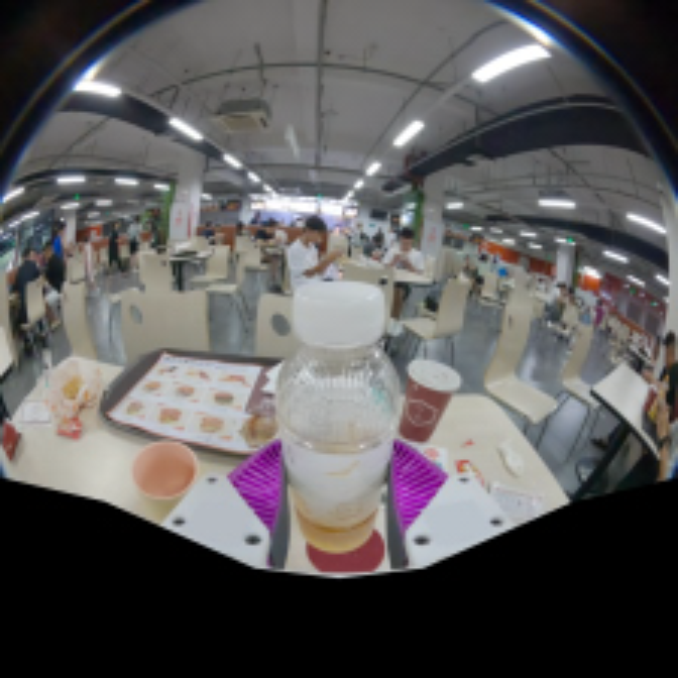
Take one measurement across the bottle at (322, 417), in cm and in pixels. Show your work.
Physical size ≈ 4.5 cm
Edges: (279, 417), (394, 417)
Apparent size = 394 - 279 = 115 px
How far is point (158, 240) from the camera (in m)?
5.492
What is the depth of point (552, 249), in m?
5.484
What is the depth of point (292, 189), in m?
7.106
